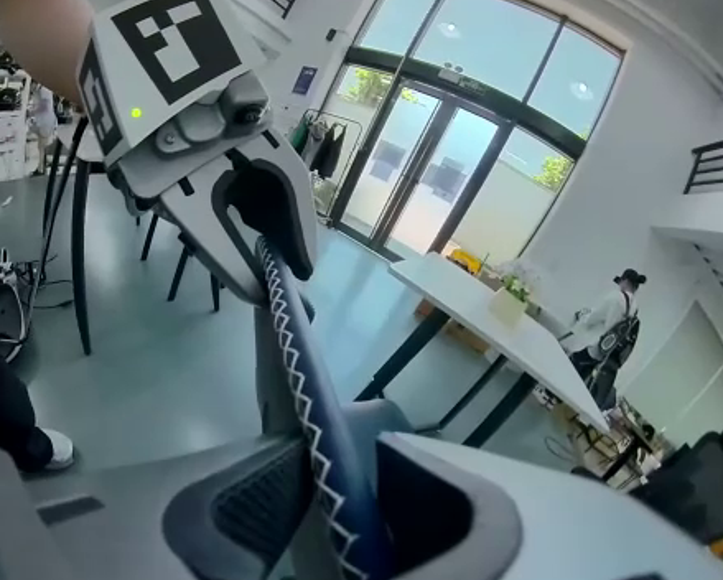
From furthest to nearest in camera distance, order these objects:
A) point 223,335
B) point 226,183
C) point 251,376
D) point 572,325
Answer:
point 572,325
point 223,335
point 251,376
point 226,183

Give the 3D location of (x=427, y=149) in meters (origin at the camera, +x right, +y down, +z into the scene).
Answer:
(0.908, -1.941, 3.167)

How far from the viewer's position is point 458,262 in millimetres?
3091

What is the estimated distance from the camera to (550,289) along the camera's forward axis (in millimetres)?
2711

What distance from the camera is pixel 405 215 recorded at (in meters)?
3.524

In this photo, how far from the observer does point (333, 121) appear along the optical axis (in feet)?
10.939

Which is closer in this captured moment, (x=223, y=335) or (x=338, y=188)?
(x=223, y=335)

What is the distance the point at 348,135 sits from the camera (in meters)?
3.413

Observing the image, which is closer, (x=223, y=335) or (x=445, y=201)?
(x=223, y=335)

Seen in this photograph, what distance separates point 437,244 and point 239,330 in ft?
9.613

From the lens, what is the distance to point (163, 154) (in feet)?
0.322

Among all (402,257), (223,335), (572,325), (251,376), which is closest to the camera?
(251,376)

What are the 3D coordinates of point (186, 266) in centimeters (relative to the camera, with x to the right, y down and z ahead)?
(-113.1, -17.5, 141.0)

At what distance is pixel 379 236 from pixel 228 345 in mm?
2979

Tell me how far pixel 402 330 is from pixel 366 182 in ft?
8.116

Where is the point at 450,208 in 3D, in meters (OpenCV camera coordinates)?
(1.216, -1.128, 3.268)

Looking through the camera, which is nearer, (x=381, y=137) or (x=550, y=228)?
(x=550, y=228)

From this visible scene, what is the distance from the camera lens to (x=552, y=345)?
2.635ft

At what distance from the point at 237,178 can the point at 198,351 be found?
109.0 cm

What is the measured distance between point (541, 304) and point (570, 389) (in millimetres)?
2504

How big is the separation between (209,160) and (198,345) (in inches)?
45.04

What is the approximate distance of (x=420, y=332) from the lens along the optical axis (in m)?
0.769

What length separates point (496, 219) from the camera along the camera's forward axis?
10.042 feet
